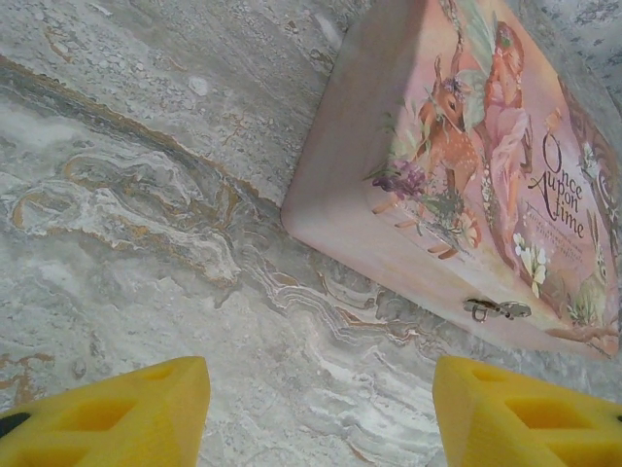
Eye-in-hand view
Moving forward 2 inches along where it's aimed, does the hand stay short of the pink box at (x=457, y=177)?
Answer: Yes
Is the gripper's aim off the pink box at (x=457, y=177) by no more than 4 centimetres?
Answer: No
